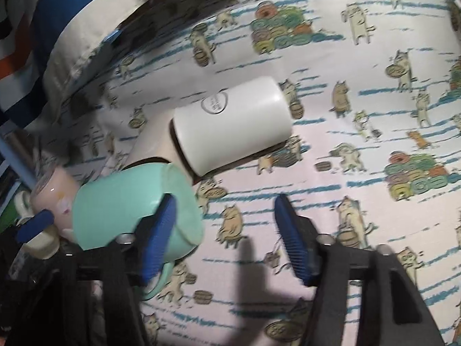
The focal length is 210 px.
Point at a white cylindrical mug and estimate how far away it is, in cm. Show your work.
Position in the image: (241, 121)
Edge pixels: (179, 146), (286, 102)
Span in the image = √((286 - 179)² + (146 - 102)²) = 116 px
True span ≈ 10.9 cm
Distance = focal length · true span / span in the image = 210 · 10.9 / 116 = 19.7 cm
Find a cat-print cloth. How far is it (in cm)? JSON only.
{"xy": [390, 155], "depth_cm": 16.8}
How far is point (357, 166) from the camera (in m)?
0.17
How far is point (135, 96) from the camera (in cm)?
30.5
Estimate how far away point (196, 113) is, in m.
0.20
